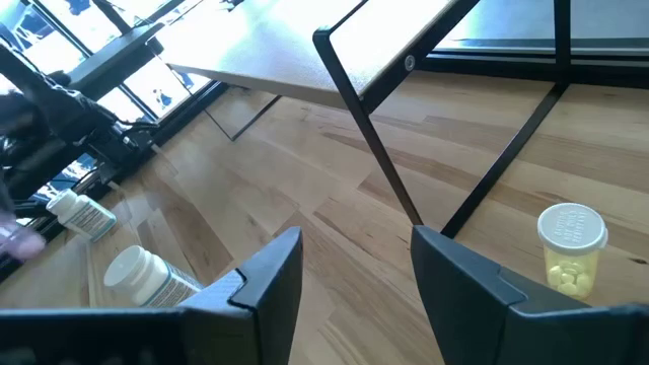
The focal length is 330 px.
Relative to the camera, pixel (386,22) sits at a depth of 0.189 meters.
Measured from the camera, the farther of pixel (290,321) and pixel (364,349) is pixel (364,349).
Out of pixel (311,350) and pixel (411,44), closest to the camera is pixel (411,44).
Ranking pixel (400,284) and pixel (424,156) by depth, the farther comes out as pixel (424,156).
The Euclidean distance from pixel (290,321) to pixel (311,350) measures 0.184 meters.
